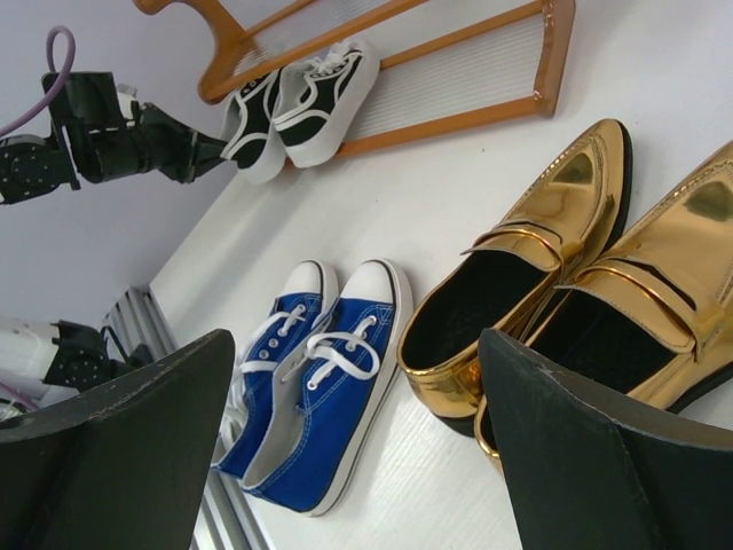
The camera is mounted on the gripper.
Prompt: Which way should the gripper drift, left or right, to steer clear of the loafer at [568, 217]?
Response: left

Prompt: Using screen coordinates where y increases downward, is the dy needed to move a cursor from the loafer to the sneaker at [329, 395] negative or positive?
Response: positive

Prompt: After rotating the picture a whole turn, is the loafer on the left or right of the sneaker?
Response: right

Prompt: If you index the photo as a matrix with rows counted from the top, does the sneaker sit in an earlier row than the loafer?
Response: no

